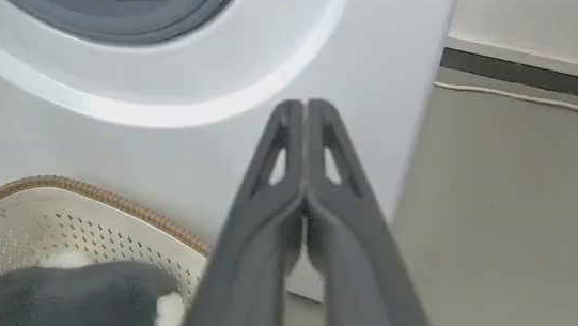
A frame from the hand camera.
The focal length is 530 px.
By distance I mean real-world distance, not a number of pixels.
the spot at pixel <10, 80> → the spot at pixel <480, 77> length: 766 millimeters.
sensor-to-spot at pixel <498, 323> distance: 647 millimeters.
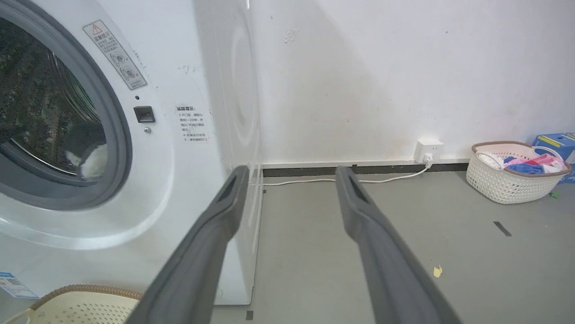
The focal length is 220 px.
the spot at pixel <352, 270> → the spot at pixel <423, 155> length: 592 millimeters.
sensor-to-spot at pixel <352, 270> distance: 603 millimeters.
